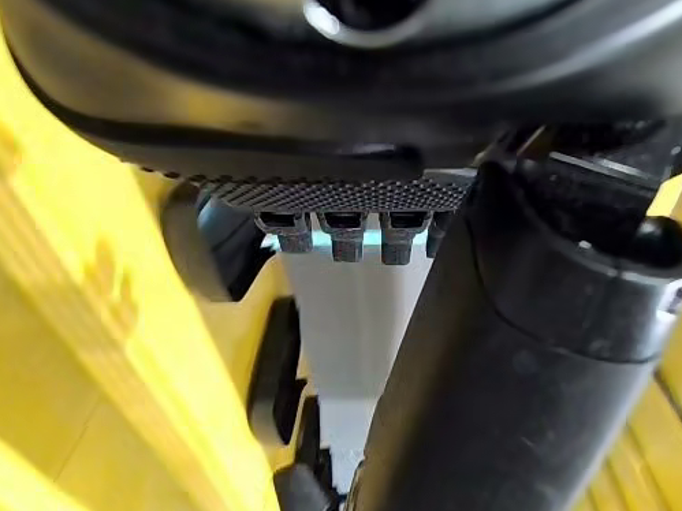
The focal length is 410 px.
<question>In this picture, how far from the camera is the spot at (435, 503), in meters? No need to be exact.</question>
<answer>0.07 m</answer>
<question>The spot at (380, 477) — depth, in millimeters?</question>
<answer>82 mm</answer>
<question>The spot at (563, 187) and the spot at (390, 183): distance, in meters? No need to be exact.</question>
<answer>0.03 m</answer>
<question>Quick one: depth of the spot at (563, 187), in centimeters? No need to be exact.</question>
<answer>5 cm</answer>
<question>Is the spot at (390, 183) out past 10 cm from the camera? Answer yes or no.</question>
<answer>no</answer>
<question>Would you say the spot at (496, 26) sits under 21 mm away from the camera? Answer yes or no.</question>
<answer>no</answer>
